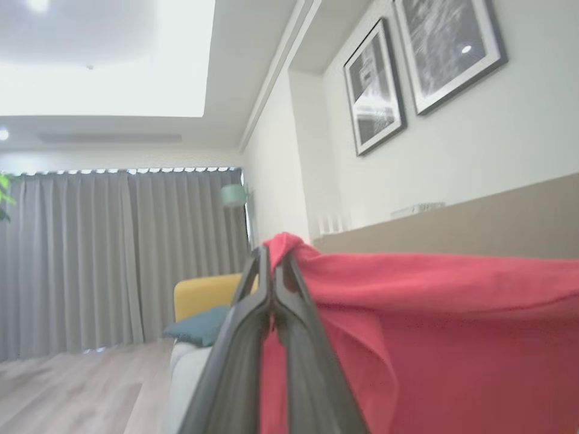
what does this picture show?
It shows a gripper pinching red cloth in a living-room-like space with grey curtains and framed pictures on the wall.
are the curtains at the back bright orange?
No, the curtains are grey.
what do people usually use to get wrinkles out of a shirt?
An iron or a steamer
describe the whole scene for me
A gripper is holding up a piece of red fabric in a bright room with white walls. Behind it are a yellow cushion, a teal pillow and long grey curtains over a light wood-look floor. Two framed pictures hang on the right wall.
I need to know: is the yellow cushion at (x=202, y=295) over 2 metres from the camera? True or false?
true
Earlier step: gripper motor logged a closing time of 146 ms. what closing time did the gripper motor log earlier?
146 ms
